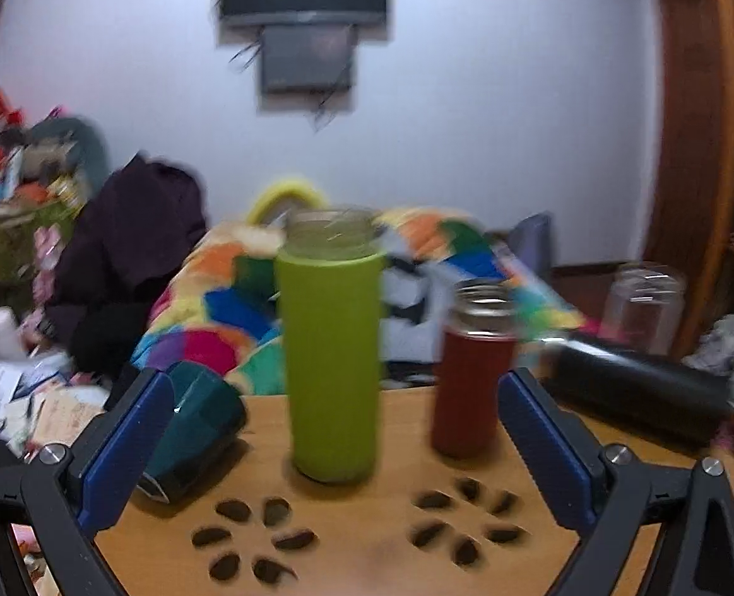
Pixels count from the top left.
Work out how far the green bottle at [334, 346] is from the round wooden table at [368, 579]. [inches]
Somewhere around 5.6 in.

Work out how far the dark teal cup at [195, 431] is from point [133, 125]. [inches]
Somewhere around 69.1 in.

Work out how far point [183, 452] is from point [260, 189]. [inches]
Somewhere around 63.7 in.

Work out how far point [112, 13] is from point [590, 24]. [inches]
Somewhere around 98.7 in.

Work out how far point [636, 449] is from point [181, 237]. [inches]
Somewhere around 36.1 in.

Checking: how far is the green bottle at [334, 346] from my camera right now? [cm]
Looks like 21.5 cm.

